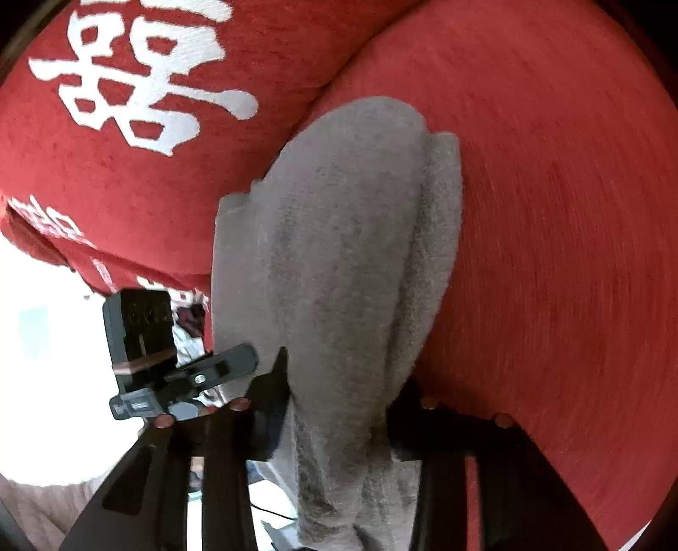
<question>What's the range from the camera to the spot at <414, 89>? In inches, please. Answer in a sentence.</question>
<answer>From the lens, the spot at <414, 89> is about 4 in away.</answer>
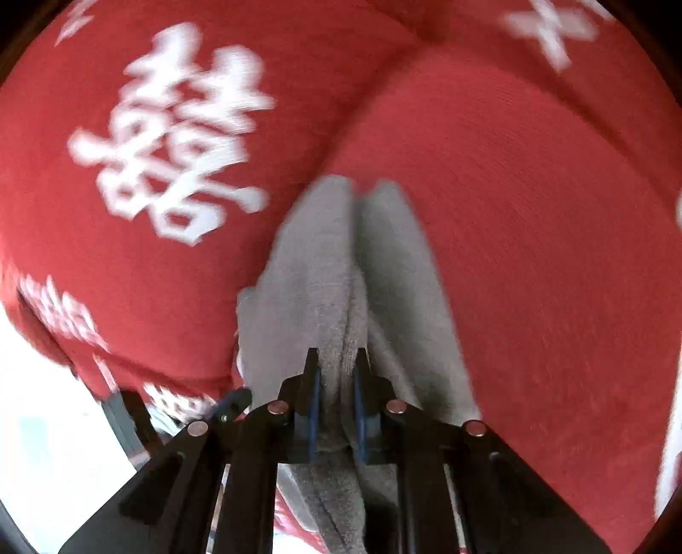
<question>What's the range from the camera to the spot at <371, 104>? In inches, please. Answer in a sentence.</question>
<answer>From the lens, the spot at <371, 104> is about 8 in away.</answer>
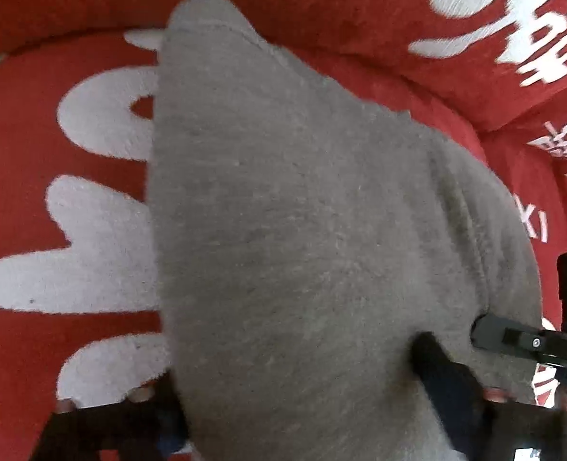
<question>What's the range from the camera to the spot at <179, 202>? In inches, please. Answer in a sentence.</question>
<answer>From the lens, the spot at <179, 202> is about 3 in away.</answer>
